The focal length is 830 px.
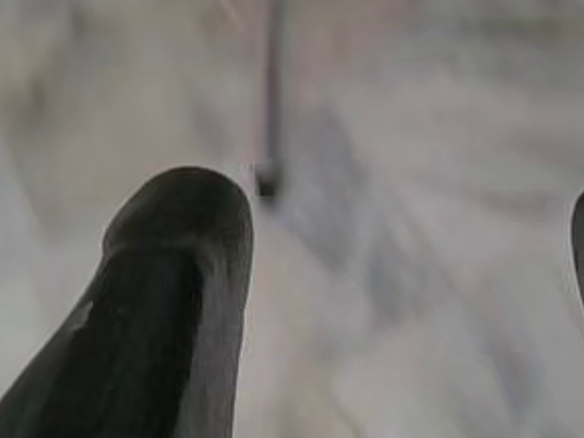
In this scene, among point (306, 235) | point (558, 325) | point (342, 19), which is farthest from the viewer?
point (342, 19)

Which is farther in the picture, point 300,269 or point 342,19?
point 342,19

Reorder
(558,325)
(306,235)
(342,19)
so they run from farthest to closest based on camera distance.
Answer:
(342,19) > (306,235) > (558,325)

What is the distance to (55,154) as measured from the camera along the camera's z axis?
92.9cm

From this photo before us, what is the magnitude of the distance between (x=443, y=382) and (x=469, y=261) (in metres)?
0.121

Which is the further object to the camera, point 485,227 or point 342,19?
point 342,19

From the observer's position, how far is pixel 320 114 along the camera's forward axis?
889mm

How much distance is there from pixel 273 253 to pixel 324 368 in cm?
13.0

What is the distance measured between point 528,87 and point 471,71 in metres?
0.064

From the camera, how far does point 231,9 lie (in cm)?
98.7

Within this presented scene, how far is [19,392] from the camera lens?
6.7cm

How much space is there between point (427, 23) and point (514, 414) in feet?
1.475

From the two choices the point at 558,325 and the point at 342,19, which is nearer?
the point at 558,325

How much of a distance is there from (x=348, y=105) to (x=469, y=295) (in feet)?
0.831

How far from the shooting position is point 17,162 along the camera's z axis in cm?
93.5

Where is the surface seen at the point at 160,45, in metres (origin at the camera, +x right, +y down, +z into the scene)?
(-0.154, -0.207, 0.980)

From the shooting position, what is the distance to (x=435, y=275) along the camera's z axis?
2.557 ft

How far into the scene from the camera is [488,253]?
779 mm

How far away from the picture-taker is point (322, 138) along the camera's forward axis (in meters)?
0.874

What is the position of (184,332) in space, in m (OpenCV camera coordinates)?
(-0.008, 0.009, 0.068)

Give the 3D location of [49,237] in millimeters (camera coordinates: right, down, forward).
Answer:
(-249, 18, 880)

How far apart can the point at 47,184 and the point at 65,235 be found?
0.070 meters

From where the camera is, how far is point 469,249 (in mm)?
785
